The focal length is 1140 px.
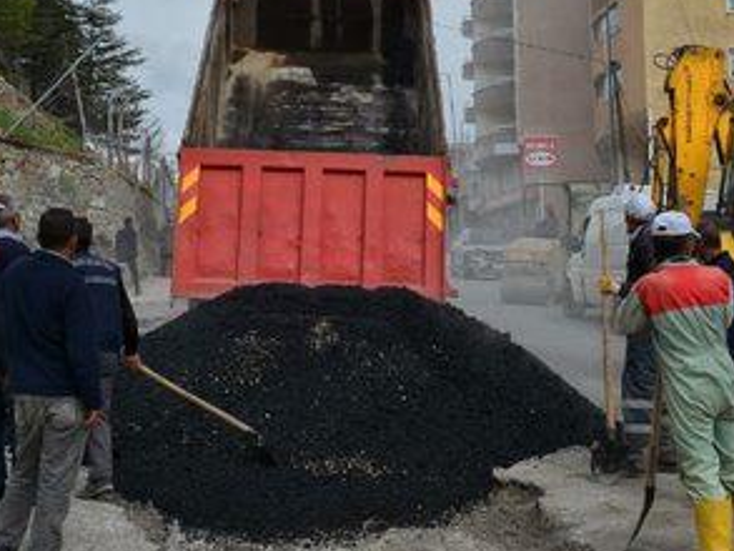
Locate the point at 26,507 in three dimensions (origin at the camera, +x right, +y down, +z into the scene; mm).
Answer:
(-1439, 972, 4927)

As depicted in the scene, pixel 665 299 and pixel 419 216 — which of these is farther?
pixel 419 216

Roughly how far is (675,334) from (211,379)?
3167 millimetres

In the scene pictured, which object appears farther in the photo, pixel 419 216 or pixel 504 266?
pixel 504 266

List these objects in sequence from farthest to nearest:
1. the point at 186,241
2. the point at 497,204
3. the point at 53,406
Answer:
1. the point at 497,204
2. the point at 186,241
3. the point at 53,406

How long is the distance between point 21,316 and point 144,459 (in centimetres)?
194

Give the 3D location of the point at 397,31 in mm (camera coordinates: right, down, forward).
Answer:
(292, -2368, 10853)

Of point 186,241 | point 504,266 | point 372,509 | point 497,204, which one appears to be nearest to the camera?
point 372,509

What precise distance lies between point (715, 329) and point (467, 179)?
6772 centimetres

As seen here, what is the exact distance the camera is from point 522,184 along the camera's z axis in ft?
192

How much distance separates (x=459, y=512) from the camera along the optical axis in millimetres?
6057

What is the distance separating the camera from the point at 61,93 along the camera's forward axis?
36993 mm

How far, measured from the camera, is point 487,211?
64.6 meters

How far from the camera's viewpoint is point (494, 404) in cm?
754

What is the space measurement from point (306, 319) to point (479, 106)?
57.9 m

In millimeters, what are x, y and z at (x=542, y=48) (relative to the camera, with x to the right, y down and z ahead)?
(8828, -11402, 56264)

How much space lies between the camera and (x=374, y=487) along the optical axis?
6.09 meters

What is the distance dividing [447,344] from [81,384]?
3823 millimetres

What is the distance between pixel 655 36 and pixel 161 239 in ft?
72.6

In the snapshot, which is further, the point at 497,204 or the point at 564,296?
the point at 497,204

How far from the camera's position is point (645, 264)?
7.41 meters

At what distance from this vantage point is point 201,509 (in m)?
5.85

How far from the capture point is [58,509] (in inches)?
182
